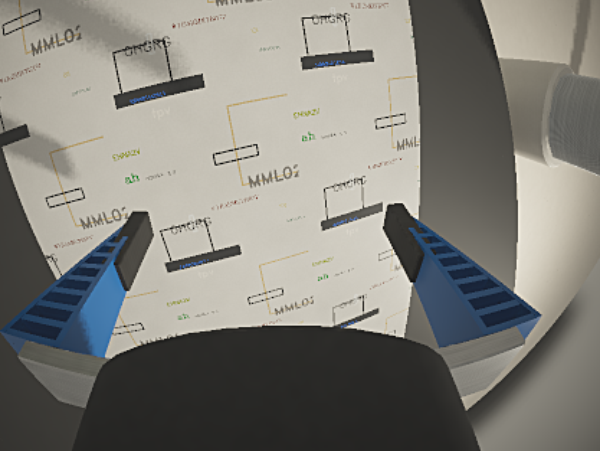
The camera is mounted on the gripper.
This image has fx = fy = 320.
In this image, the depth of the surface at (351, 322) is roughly 21.3 cm.
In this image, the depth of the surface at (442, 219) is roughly 20.3 cm.
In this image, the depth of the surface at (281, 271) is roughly 17.2 cm.
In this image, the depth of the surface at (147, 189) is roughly 12.7 cm.
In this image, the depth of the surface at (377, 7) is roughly 12.6 cm.
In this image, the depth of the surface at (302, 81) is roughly 13.1 cm.
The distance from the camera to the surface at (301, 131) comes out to 14.1 cm.
